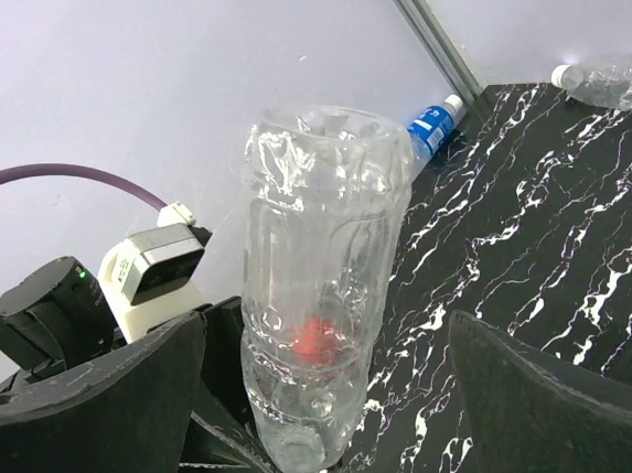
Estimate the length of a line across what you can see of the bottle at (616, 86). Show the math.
True size ≈ 6.9 cm
Edges: (616, 55), (616, 108)
Apparent size = 108 − 55 = 53 px
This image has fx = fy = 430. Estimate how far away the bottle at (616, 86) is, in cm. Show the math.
Distance from the camera = focal length × true size ÷ apparent size = 430 × 6.9 ÷ 53 = 56.0 cm
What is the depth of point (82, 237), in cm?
61.0
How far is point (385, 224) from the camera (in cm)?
14.7
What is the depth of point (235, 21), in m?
0.604
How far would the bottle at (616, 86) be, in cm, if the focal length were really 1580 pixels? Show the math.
Distance from the camera = focal length × true size ÷ apparent size = 1580 × 6.9 ÷ 53 = 205.7 cm
